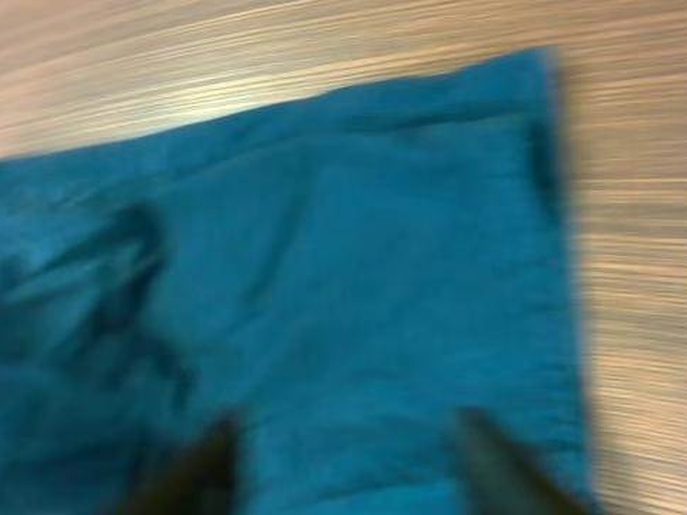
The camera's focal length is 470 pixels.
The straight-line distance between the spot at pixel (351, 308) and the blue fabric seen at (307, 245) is 44 millimetres.
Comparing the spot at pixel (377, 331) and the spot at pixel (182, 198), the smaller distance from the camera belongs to the spot at pixel (377, 331).
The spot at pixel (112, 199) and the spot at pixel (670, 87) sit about 335 millimetres from each other.
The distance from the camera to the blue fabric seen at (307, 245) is 261 millimetres.
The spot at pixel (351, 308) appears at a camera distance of 249 millimetres.
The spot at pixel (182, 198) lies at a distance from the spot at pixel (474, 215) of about 187 millimetres.
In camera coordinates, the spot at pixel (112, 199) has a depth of 332 millimetres.
